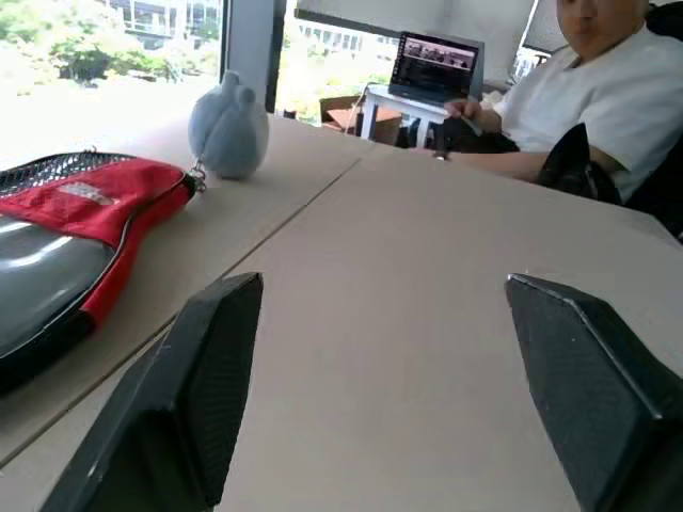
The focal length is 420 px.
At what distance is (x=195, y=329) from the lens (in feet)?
0.224

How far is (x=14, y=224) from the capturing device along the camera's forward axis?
0.715 feet

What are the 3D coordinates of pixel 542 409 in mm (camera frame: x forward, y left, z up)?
(84, -40, -31)

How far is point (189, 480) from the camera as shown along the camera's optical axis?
0.063 meters

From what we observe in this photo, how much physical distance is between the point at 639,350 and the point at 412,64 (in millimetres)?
1177

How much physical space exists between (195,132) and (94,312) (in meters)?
0.207

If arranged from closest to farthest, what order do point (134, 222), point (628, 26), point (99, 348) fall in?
point (99, 348), point (134, 222), point (628, 26)

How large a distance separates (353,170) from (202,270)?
0.240 m

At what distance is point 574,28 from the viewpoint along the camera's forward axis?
833 mm

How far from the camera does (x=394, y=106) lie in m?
1.034

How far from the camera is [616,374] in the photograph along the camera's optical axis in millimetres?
63

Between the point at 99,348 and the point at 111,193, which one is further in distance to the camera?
the point at 111,193

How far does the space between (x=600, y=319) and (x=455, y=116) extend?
3.019 ft

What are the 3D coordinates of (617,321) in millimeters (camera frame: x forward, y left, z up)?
(70, -46, -11)

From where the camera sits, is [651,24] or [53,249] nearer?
[53,249]

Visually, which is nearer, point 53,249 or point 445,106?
point 53,249

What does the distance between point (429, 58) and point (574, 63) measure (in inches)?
14.33

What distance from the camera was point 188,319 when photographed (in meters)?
0.071

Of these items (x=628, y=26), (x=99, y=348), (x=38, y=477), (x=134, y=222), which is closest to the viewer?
(x=38, y=477)

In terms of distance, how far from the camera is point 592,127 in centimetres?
80.1

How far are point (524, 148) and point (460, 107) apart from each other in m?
0.169

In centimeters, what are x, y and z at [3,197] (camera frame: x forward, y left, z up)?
(23.3, 19.1, 3.4)

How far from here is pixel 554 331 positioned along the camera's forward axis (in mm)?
80
